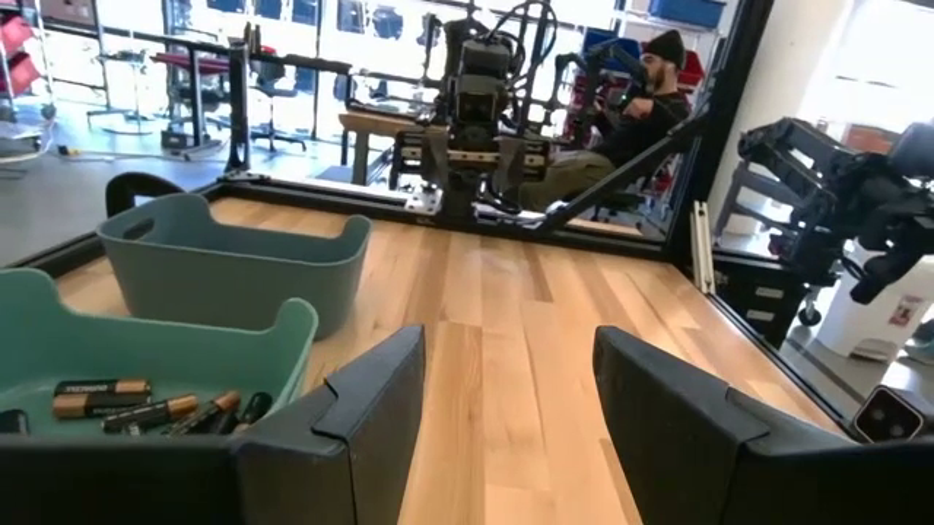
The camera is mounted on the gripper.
Say how far the tool tip is from the teal bin at (206, 271).
33.2 centimeters
Find the left/right offset of the Duracell battery at (167, 410) relative to the tips of the gripper.
19.9 centimeters to the left
Estimate the vertical offset, in the end effector's frame, from the end-effector axis to the Duracell battery at (167, 410).
12.7 centimeters down
Quick one: depth of the Duracell battery at (167, 410)?
29.1 centimeters
